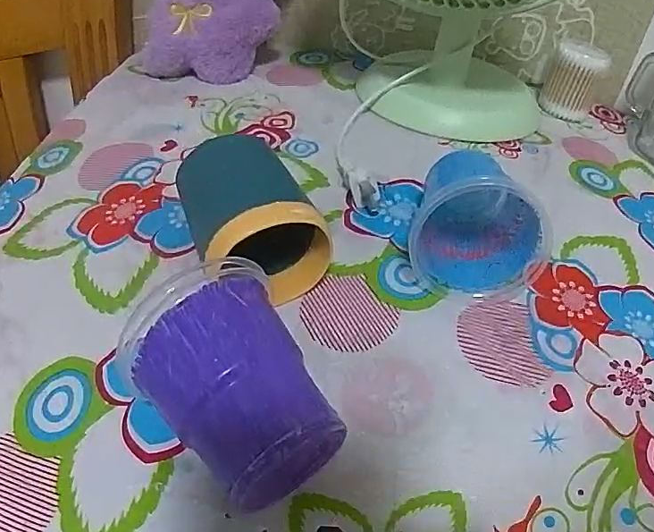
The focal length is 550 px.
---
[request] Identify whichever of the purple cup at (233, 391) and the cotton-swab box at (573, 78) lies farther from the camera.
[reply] The cotton-swab box.
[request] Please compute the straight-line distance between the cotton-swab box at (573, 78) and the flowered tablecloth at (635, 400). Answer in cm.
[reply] Roughly 35.7 centimetres.
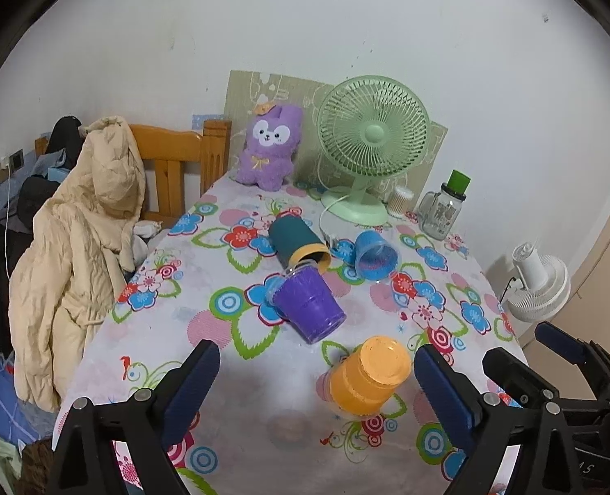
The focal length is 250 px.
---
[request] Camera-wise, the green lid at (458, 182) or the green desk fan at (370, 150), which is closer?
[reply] The green desk fan.
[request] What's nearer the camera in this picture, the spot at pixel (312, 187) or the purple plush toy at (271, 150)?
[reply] The purple plush toy at (271, 150).
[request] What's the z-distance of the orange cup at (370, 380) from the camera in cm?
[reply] Roughly 18.8 centimetres.
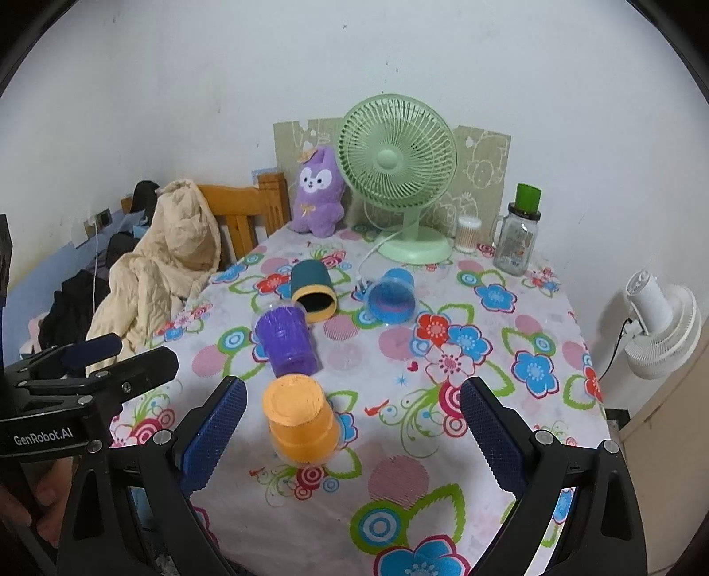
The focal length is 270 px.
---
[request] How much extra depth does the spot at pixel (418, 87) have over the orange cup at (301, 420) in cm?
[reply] Roughly 25.8 centimetres.
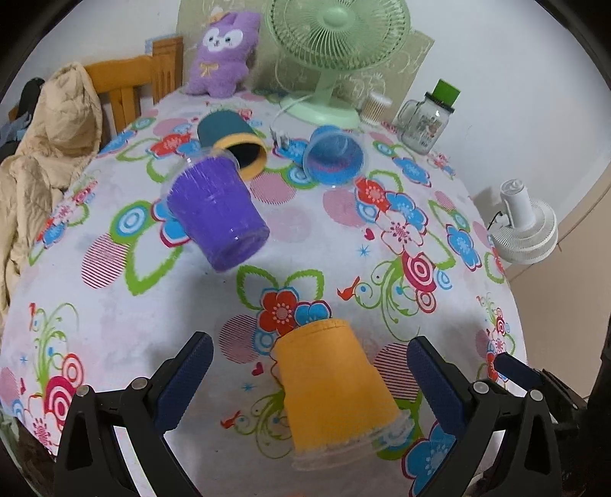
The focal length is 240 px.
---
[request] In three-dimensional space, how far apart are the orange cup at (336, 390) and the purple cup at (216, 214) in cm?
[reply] Roughly 13.5 centimetres.
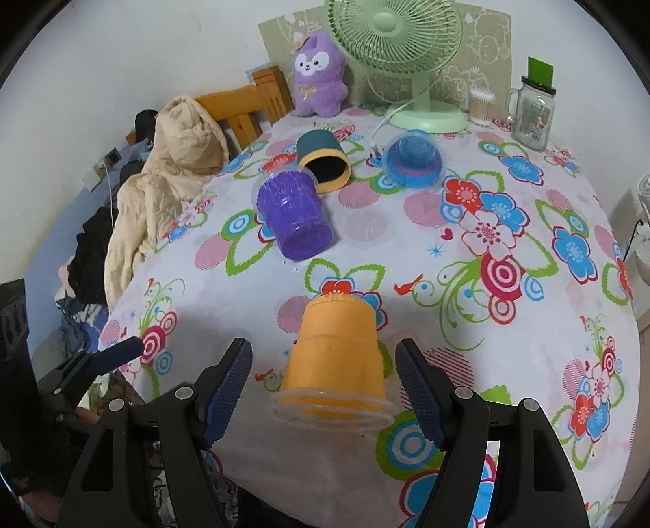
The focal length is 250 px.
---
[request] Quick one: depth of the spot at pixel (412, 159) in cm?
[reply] Roughly 31.1 centimetres.
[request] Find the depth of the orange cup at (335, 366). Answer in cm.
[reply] Roughly 13.0 centimetres.
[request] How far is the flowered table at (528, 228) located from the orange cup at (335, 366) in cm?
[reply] Roughly 27.3 centimetres.
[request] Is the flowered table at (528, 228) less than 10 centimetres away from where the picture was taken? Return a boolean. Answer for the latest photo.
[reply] False
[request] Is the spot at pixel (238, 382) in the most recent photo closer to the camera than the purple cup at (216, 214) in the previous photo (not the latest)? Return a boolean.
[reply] True
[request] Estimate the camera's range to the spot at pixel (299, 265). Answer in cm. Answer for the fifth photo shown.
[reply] Roughly 25.7 centimetres.
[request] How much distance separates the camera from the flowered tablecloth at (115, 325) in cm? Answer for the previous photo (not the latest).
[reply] Roughly 13.9 centimetres.
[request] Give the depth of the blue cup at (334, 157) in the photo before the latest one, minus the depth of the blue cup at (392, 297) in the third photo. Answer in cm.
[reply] -13.3 centimetres.
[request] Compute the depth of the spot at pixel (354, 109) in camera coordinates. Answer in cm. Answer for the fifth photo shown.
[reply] Roughly 49.2 centimetres.
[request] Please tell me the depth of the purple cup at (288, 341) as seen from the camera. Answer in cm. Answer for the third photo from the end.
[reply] Roughly 30.2 centimetres.
